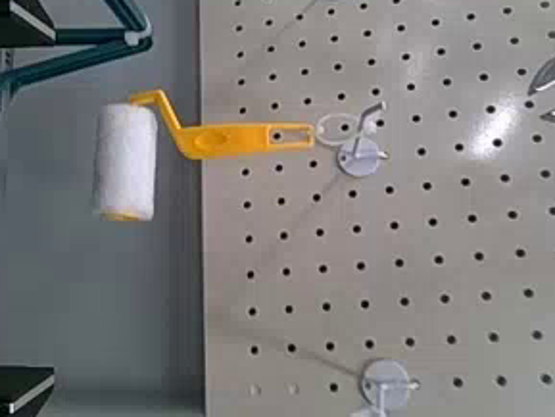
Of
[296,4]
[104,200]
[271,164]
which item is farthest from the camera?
[296,4]

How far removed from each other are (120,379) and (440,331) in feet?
0.900

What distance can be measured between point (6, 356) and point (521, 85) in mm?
522

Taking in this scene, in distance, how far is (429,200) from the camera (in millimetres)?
327

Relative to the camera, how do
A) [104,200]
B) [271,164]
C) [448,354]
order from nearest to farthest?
[104,200] → [448,354] → [271,164]

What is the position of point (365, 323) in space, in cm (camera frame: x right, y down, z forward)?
(6.6, 8.6, 31.3)

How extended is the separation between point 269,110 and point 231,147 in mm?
99

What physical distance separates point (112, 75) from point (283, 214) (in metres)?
0.257

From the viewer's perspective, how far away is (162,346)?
0.367 metres

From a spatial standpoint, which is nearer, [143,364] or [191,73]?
[143,364]

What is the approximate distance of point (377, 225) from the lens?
329mm

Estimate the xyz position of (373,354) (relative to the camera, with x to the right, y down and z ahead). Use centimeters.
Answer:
(7.0, 10.7, 30.7)

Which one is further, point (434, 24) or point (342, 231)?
point (434, 24)

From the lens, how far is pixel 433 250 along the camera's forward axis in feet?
1.044

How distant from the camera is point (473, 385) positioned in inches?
11.58

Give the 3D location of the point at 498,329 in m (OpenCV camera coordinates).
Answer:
(0.157, 0.086, 0.300)

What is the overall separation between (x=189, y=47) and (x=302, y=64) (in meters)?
0.138

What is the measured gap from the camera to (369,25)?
37.1 cm

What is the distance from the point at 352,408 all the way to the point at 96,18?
47.5 cm

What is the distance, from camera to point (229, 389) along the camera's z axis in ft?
1.033

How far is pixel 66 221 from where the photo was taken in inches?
16.21

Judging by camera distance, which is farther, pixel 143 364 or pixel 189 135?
pixel 143 364

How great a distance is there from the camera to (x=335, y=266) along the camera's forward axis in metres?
0.326
